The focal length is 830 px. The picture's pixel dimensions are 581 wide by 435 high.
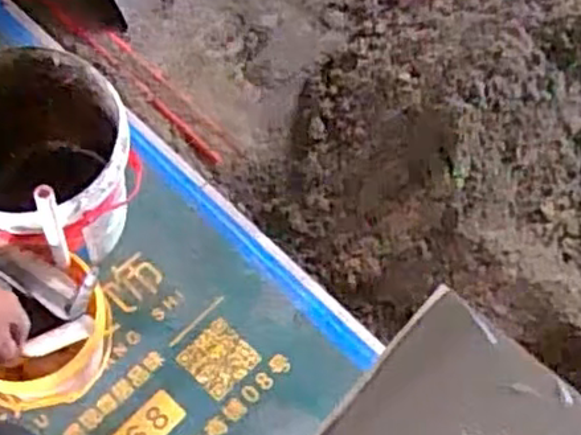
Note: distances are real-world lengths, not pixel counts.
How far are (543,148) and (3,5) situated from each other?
3.733 ft

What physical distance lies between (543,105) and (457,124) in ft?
0.645

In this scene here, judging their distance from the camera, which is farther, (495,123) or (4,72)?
(495,123)

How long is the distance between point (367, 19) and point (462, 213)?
0.521 m

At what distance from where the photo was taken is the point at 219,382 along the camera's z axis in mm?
1499

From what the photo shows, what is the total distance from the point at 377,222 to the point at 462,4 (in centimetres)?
52.8

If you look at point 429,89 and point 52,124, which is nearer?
point 52,124

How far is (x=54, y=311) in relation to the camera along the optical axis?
124.3 cm

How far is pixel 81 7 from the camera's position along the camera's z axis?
174.3 centimetres

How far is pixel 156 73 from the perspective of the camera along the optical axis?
175.7cm

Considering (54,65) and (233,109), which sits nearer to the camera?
(54,65)

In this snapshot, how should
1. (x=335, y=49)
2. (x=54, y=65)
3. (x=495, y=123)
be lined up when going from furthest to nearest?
(x=335, y=49) > (x=495, y=123) > (x=54, y=65)

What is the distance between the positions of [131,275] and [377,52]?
72.2 cm

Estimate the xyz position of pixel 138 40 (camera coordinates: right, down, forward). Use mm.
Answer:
(-332, -387, 1796)

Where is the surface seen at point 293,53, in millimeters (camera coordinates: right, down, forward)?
(4, -361, 1849)

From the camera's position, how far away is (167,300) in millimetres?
1536

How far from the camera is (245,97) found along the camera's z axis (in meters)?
1.782

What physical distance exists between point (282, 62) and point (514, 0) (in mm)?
491

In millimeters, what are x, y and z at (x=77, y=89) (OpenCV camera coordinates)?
(-363, -220, 1393)

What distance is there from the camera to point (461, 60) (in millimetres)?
1701

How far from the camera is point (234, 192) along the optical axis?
5.542ft

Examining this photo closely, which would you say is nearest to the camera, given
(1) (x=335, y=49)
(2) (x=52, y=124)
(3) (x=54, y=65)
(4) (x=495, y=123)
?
(3) (x=54, y=65)

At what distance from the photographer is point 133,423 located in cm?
144.9
